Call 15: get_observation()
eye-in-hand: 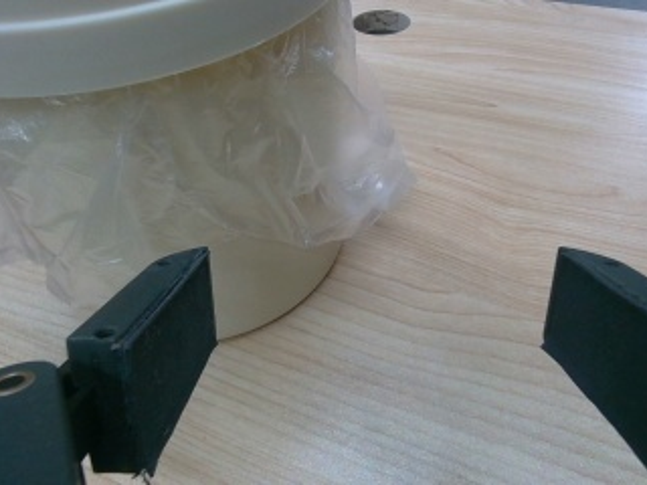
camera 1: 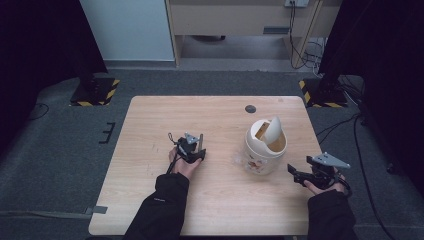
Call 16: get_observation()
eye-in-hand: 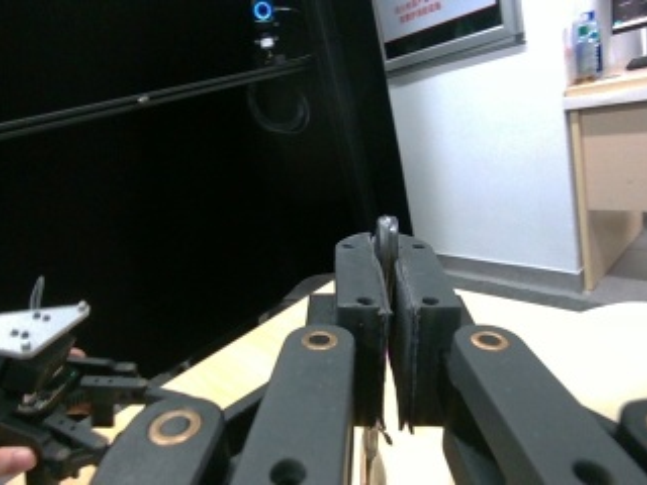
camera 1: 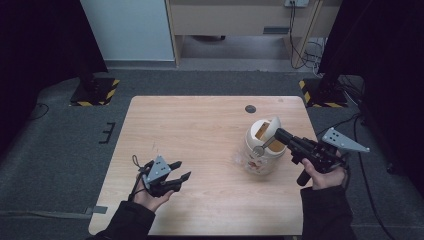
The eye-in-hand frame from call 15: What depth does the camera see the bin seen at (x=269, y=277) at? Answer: approx. 16.6 centimetres
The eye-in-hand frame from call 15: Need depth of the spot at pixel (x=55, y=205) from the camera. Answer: approx. 11.9 centimetres
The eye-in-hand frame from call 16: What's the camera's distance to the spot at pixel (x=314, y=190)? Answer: approx. 187.9 centimetres
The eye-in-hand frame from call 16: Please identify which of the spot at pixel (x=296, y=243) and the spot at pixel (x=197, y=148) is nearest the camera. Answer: the spot at pixel (x=197, y=148)
